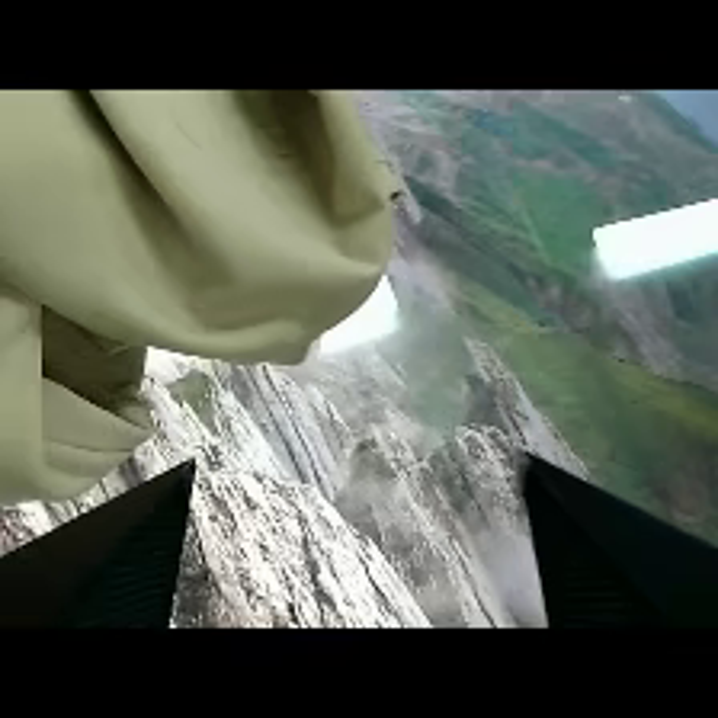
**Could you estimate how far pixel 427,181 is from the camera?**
57.4 centimeters

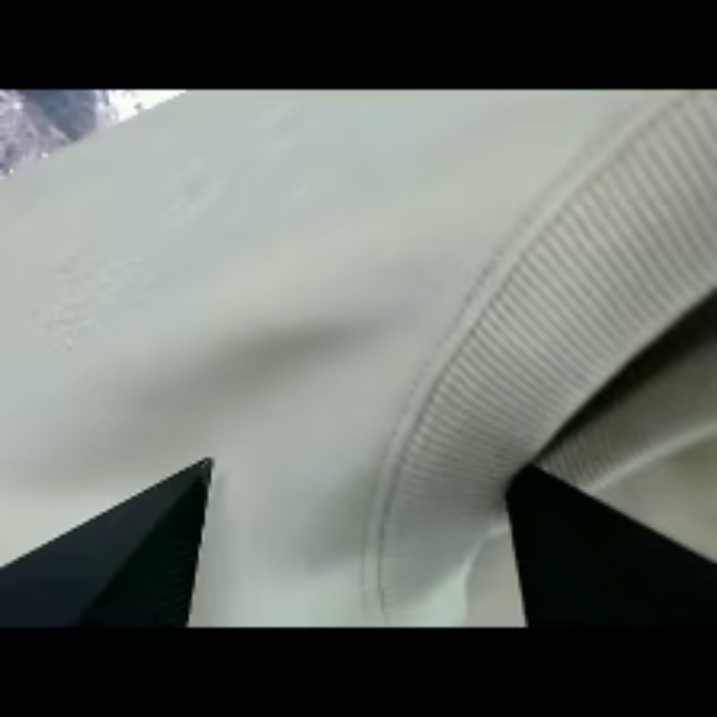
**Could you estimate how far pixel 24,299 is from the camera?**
29.0 centimeters

